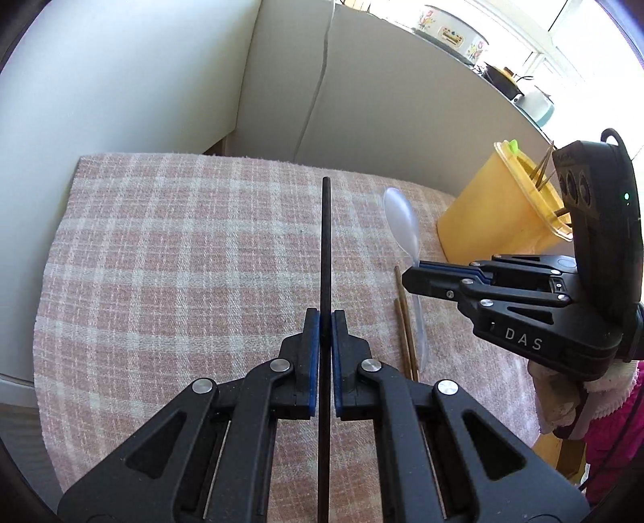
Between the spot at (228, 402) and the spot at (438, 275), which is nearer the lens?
spot at (228, 402)
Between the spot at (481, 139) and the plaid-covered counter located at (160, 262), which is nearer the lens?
plaid-covered counter located at (160, 262)
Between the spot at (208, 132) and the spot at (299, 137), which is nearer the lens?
spot at (208, 132)
